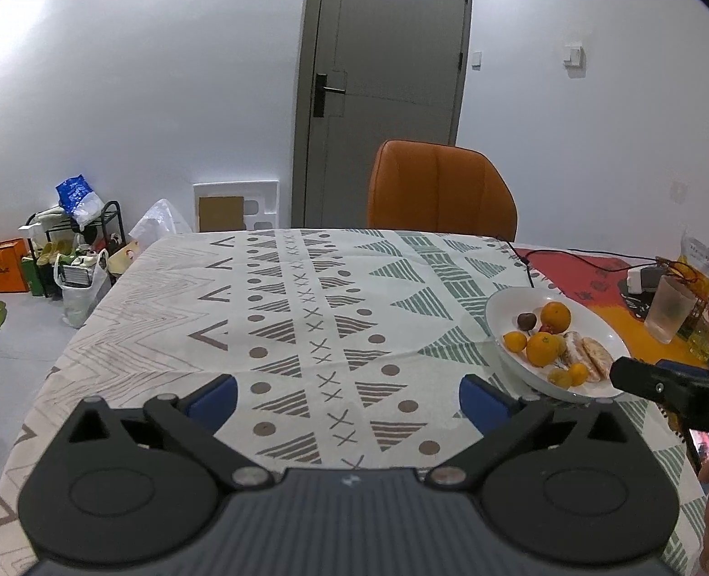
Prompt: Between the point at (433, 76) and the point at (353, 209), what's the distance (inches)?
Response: 35.0 inches

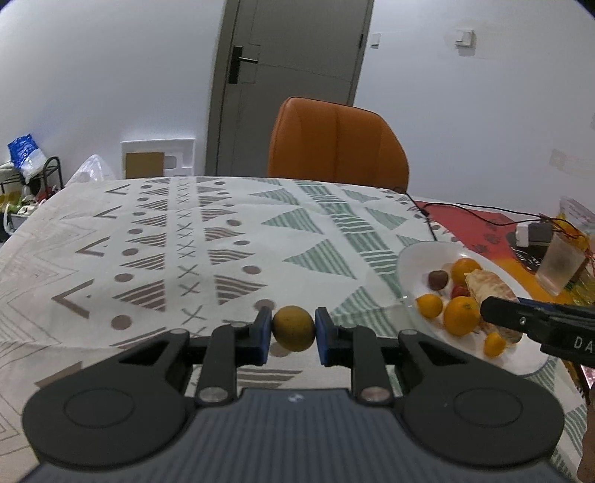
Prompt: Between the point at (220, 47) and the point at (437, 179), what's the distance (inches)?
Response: 52.1 inches

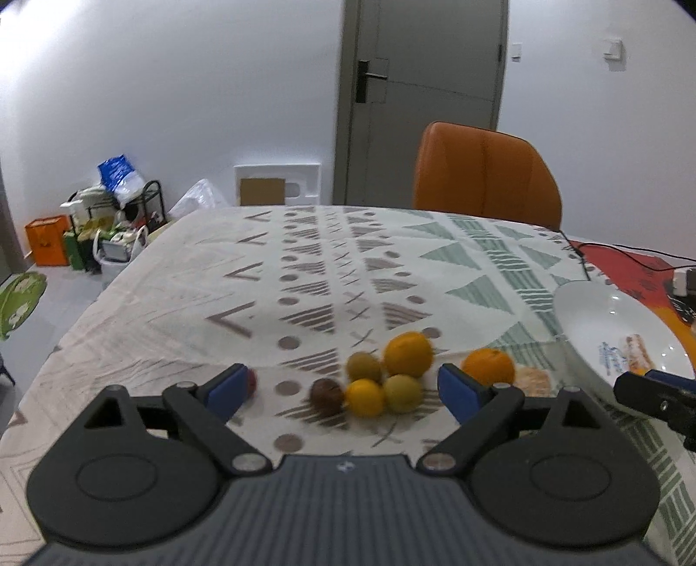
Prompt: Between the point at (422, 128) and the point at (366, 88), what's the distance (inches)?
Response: 14.3 inches

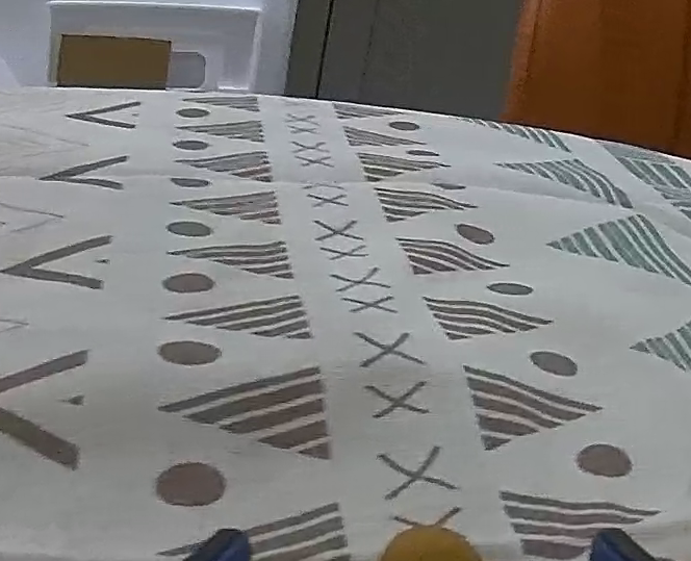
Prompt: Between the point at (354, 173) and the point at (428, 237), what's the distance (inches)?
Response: 2.7 inches

